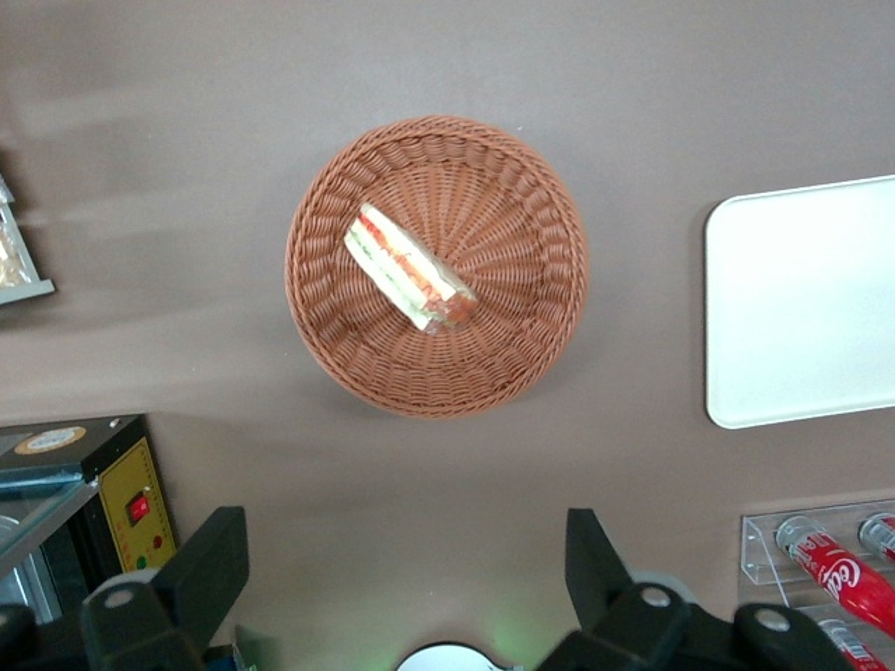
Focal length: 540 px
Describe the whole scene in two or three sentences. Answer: A round, brown woven basket holding a wrapped sandwich sits on a plain grey surface, with a white tray to its right. A black and yellow machine is at the lower left, and red bottles lie in a clear rack at the lower right. Black gripper fingers reach in from the bottom edge, and part of a small stand shows at the left.
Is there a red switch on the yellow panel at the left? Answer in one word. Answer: Yes
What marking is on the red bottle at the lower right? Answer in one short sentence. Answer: It has white, flowing script lettering on it.
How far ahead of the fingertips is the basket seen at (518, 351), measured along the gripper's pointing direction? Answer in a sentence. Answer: The fingertips would come level with the basket seen at (518, 351) after a forward move of 41.3 centimeters.
